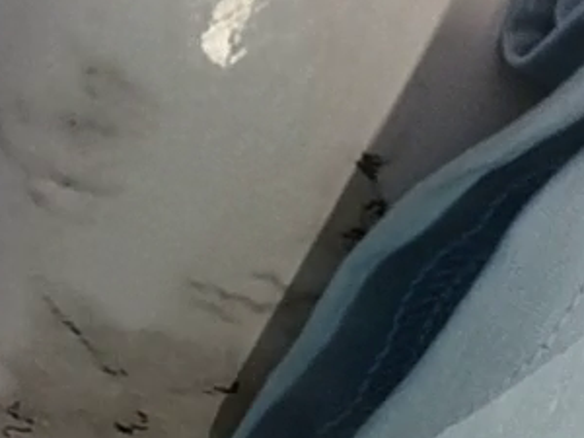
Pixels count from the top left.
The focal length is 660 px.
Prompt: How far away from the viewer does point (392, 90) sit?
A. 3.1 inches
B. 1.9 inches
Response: A

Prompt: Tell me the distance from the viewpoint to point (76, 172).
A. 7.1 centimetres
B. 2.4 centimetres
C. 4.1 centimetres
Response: A

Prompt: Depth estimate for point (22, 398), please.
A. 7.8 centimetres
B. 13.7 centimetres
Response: A

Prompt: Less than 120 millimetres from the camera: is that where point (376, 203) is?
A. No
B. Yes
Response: B

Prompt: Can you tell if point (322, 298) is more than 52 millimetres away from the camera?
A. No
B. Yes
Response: B

